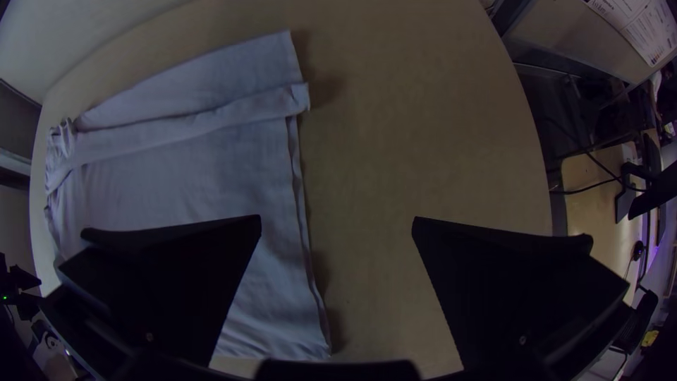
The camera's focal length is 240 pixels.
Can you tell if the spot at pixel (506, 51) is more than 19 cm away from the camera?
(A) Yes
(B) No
(A)
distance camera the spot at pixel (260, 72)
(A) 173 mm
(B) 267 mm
(B)
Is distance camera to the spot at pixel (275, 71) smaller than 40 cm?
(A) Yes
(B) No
(A)
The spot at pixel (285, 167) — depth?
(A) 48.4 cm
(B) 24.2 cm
(B)
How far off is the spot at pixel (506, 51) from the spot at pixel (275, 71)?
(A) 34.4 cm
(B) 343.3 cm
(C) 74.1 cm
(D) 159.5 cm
(A)
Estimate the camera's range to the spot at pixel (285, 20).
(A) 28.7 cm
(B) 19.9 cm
(A)
